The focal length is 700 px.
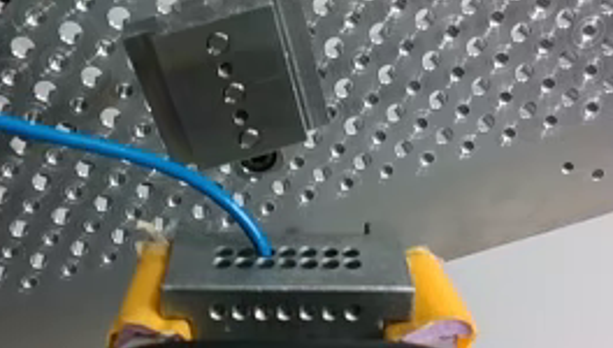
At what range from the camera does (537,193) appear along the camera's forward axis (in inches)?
13.99

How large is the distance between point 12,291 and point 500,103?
0.812ft

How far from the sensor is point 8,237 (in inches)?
12.56

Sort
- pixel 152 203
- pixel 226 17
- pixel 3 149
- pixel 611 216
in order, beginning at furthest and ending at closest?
pixel 611 216
pixel 152 203
pixel 3 149
pixel 226 17

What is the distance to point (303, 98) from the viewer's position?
0.181 meters

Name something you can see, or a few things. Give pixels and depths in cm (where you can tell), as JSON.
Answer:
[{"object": "holder", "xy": [228, 80], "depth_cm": 17.4}, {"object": "worktop", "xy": [507, 17], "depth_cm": 30.3}, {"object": "blue cable", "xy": [19, 131]}]

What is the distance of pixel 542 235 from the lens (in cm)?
36.9

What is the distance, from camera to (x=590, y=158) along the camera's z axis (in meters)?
0.350

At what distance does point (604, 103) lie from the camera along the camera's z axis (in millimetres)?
333

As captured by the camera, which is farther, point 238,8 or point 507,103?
point 507,103

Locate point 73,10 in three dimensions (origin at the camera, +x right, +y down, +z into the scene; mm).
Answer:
(-92, -64, 271)

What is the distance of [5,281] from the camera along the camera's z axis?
33.1 centimetres

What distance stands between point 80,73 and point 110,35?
21 millimetres

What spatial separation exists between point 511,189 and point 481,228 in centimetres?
2.5

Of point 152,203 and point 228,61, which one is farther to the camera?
point 152,203

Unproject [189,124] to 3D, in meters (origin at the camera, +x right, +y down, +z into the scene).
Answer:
(-0.030, -0.013, 0.179)

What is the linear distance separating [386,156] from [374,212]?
3.1cm

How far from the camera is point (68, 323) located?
1.138 ft
